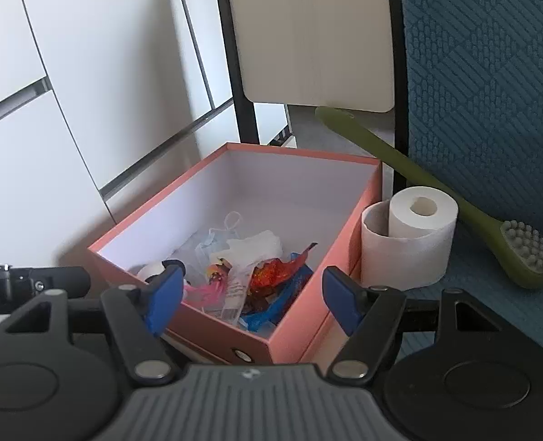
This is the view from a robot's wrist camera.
From the lens, the point at column 233, row 69 is about 0.591 m away.
The camera sees the point at column 363, row 77 at a depth of 0.461 m.
Checking the point at column 304, row 16 against the point at column 289, row 71, the farther from the camera turns out to be the point at column 289, row 71.
Going straight from the point at column 363, row 77 to the point at column 243, row 273 covers 0.335 m.
